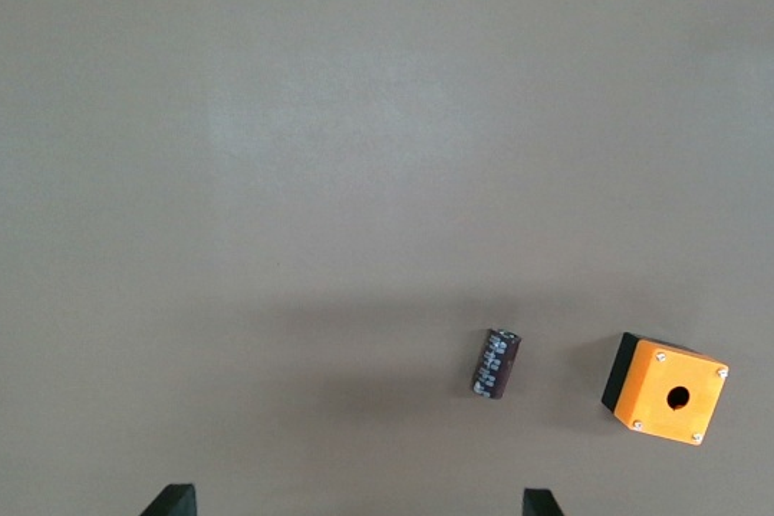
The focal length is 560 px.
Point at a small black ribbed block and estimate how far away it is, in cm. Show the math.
Pixel: (499, 362)
Endpoints: (484, 397), (506, 331)
Apparent size = sqrt((506 - 484)**2 + (397 - 331)**2) = 70 px
Actual size ~ 6.5 cm
Distance = focal length * actual size / apparent size = 560 * 6.5 / 70 = 52.0 cm
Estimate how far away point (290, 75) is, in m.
0.482
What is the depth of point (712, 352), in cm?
54.8
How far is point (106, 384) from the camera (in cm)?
52.7
